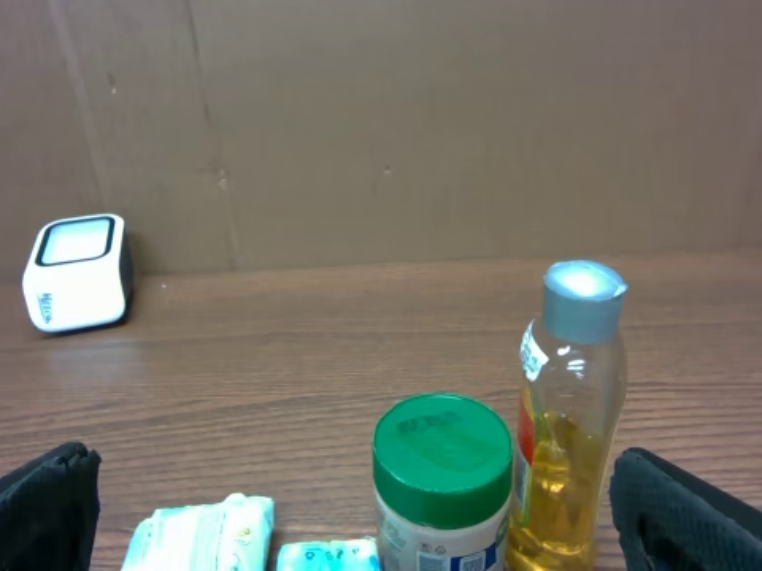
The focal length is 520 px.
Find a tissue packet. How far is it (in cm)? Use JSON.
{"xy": [196, 538], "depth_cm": 25.8}
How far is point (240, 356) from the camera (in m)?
0.47
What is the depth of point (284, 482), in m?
0.33
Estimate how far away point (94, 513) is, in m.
0.09
